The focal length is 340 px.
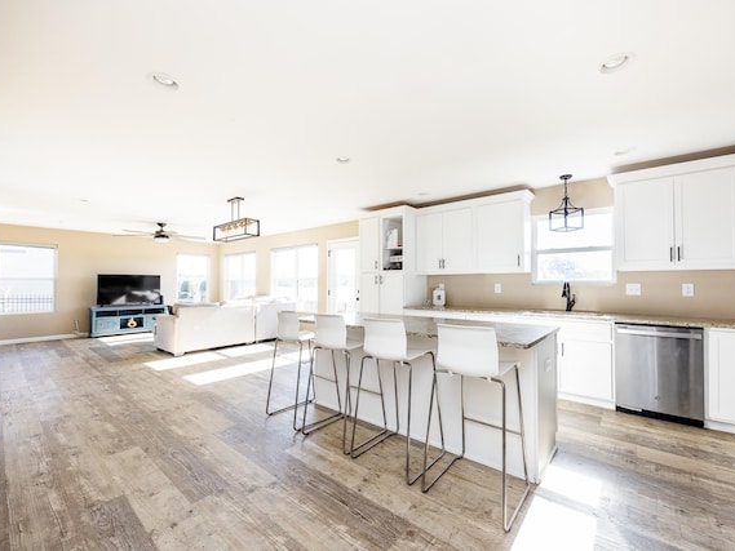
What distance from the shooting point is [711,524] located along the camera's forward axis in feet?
5.71

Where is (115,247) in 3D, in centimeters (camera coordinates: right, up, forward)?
(-602, 68, 847)

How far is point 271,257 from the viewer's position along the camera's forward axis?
8.53 meters

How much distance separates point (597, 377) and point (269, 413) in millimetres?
3244

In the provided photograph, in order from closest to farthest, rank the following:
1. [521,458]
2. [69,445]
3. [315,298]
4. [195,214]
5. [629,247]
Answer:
[521,458], [69,445], [629,247], [195,214], [315,298]

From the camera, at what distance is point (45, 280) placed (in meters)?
7.65

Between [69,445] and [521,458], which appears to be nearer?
[521,458]

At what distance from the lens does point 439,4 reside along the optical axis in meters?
1.53

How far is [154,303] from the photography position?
28.5 ft

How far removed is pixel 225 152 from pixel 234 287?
7.06 meters

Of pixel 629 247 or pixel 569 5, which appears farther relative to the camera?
pixel 629 247

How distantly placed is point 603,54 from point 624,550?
8.29ft

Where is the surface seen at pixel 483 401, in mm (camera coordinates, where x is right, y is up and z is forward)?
(811, -877, 2350)

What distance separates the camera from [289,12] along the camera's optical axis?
1603 millimetres

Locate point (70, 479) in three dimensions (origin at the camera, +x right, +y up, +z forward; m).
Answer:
(-1.91, -1.32, 2.29)

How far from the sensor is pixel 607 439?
270 centimetres

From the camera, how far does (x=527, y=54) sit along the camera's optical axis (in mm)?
1837

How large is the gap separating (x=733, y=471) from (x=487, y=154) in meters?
3.01

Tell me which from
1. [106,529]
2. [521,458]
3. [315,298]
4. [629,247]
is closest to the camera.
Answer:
[106,529]

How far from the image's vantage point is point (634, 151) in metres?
3.15

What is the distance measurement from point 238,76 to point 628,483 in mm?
3512

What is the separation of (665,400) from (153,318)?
955 cm

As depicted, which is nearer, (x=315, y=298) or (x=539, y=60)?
(x=539, y=60)
